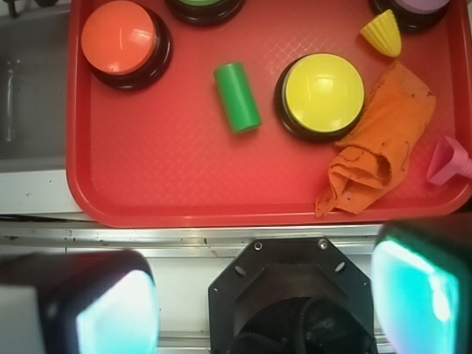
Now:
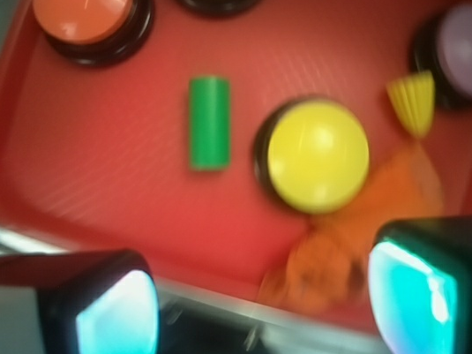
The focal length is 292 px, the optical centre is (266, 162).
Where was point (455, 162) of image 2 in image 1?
[436, 69]
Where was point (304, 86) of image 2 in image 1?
[297, 51]
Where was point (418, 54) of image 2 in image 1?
[376, 0]
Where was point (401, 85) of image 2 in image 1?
[370, 25]
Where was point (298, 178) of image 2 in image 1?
[315, 114]
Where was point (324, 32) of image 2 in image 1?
[298, 7]
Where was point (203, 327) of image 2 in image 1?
[281, 253]
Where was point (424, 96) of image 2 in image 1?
[390, 26]
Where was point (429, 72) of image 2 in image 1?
[388, 10]
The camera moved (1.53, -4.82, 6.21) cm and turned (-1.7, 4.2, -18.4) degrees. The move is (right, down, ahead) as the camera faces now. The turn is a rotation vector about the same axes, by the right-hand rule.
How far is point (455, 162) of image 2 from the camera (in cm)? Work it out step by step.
Same point in image 1: (436, 69)
Lens distortion: too large to triangulate
Depth ≈ 24.3 cm
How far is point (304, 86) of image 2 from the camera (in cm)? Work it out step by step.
Same point in image 1: (297, 51)
Lens distortion: small
Corrected for the turn = (297, 51) rotated by (1.7, -4.2, 18.4) degrees = (311, 54)
Shift in y = 54 − 86 = -32 px
Pixels from centre = 54 − 162 = -108 px
Depth = (focal length × move down − pixels from centre × move ahead) ÷ shift = (292 × (-4.82) − (-108) × 6.21) ÷ (-32) = (-1407.44 − (-670.68)) ÷ (-32) = -736.76 ÷ (-32) = 23.0 cm
